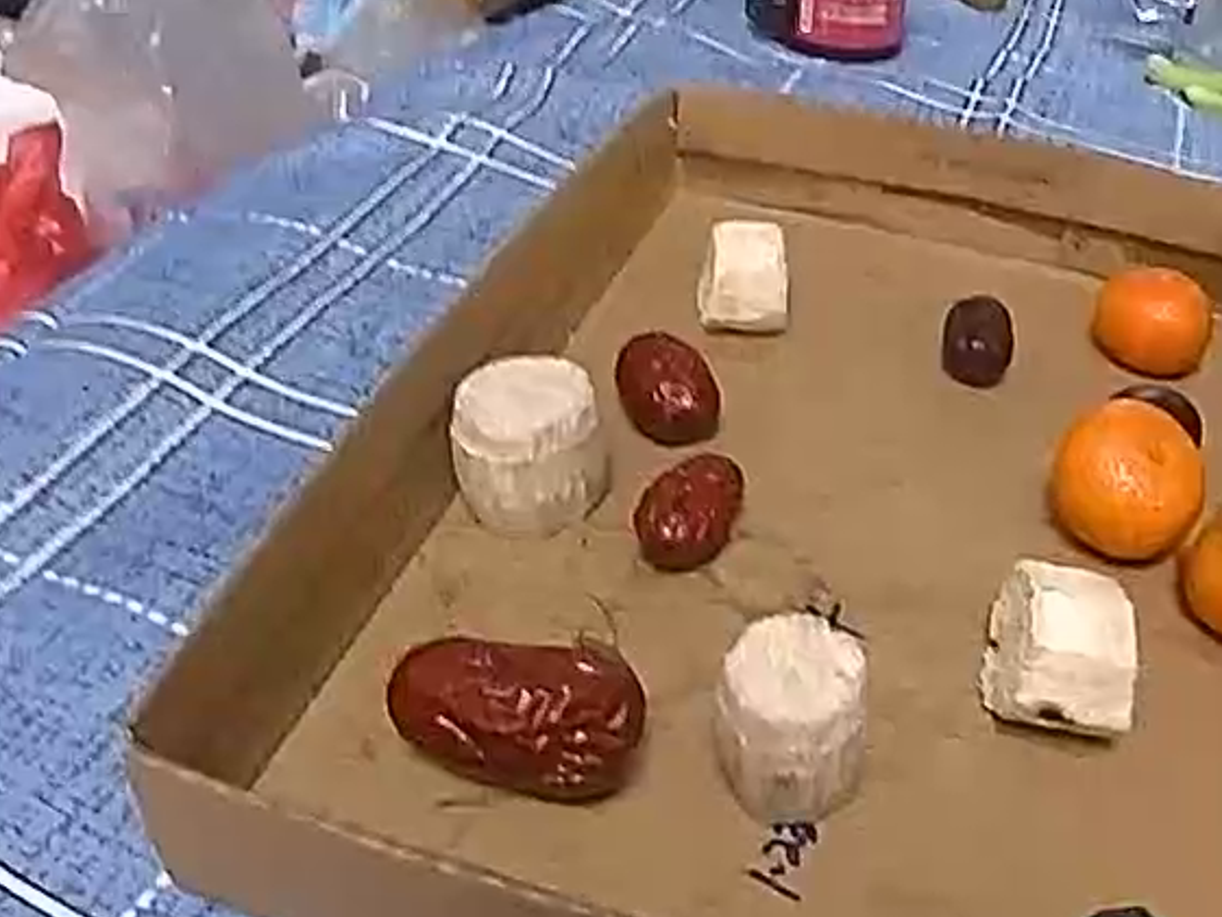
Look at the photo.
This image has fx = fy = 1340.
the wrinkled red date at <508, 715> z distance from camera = 226 millimetres
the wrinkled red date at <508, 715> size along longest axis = 44 millimetres
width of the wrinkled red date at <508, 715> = 25 millimetres
